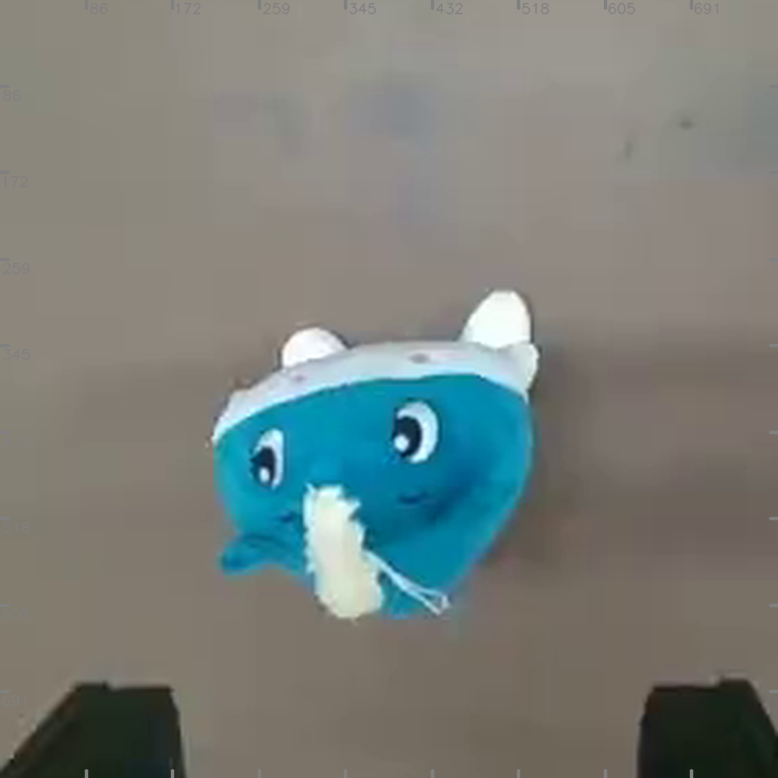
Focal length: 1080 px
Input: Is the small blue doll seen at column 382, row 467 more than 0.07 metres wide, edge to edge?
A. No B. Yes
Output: B
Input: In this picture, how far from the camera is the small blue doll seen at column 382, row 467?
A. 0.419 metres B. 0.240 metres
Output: A
